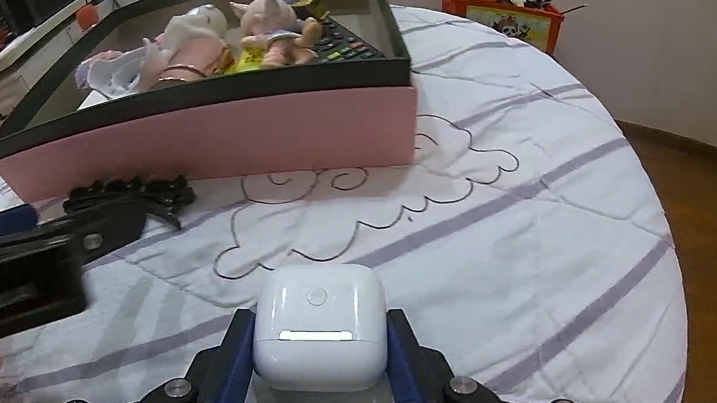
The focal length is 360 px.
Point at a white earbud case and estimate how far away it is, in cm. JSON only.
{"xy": [319, 332], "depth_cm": 10.3}
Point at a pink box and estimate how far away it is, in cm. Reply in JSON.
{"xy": [219, 134], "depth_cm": 16.5}
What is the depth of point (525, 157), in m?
0.167
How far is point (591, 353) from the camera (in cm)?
10.4
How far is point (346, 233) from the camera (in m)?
0.155
